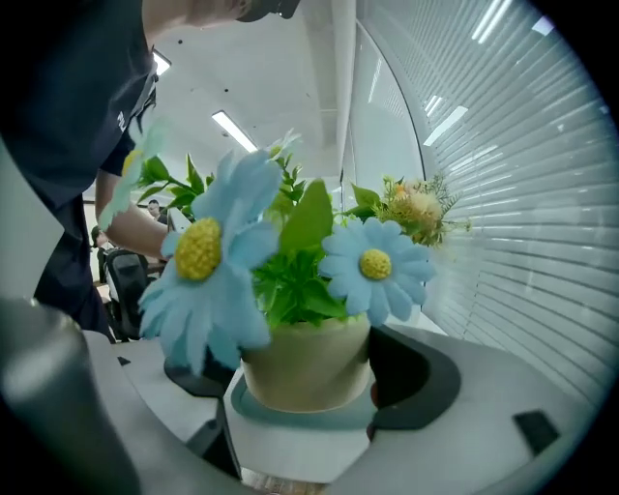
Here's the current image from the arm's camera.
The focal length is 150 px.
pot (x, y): (304, 363)
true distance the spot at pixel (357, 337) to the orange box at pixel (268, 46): Can't see any orange box.
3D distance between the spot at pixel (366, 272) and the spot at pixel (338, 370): 7.3 cm.
